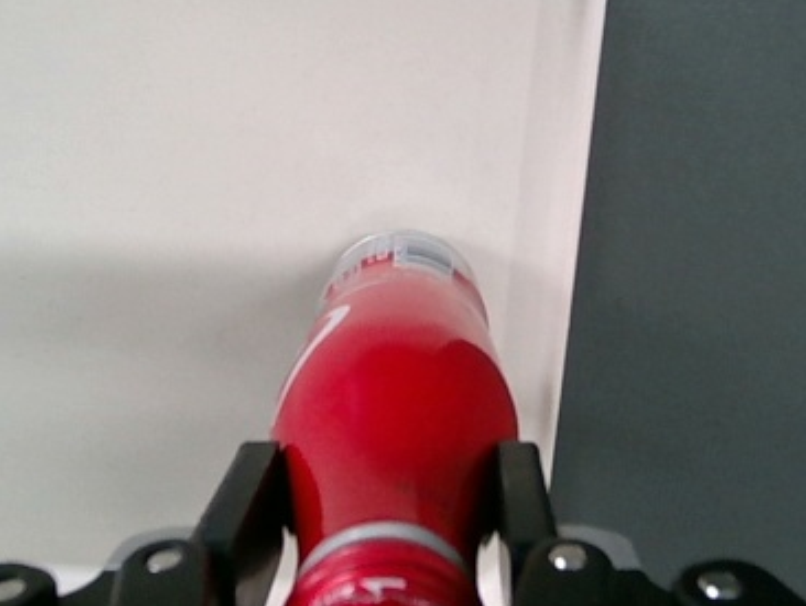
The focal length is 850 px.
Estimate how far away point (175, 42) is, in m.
0.274
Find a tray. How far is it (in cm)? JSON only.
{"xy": [47, 109], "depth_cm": 27.4}
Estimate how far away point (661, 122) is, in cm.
28.7
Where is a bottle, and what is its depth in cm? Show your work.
Position in the image: (388, 391)
Edges: (288, 477), (486, 480)
Size in the image = sqrt((486 - 288)^2 + (480 - 477)^2) = 198 px
Actual size: about 3.1 cm
Distance = focal length * actual size / size in the image = 850 * 3.1 / 198 = 13.3 cm
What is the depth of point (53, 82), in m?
0.273
